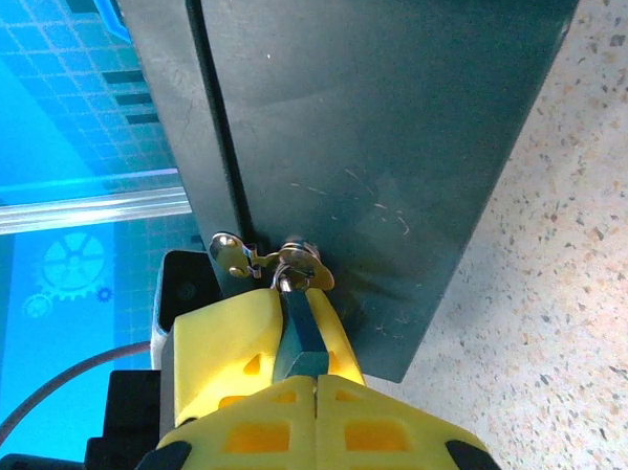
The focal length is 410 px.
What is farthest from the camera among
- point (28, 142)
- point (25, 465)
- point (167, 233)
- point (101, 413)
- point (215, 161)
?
point (167, 233)

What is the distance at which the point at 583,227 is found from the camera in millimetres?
136

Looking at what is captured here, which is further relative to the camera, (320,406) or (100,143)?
(100,143)

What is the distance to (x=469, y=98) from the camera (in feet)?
0.28

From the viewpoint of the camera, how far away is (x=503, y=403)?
0.20 m

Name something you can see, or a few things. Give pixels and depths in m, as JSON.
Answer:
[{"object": "padlock", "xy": [306, 266], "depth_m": 0.116}, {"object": "silver hasp", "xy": [236, 256], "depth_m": 0.117}]

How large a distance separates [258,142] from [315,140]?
0.50 inches

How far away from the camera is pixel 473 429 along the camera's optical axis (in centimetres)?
23.4

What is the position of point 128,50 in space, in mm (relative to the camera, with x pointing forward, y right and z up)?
(526, -238, 237)

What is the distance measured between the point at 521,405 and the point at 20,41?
62.5 centimetres

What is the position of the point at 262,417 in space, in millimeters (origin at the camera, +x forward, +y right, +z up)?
(72, -9, -32)

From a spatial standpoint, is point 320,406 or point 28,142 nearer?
point 320,406

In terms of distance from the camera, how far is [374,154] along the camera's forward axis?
0.10 m

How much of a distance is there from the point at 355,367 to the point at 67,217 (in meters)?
0.87

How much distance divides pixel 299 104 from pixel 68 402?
815 millimetres

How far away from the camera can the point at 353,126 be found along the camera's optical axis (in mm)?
90

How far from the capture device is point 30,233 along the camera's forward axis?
2.674 feet

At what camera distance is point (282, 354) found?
0.10 m
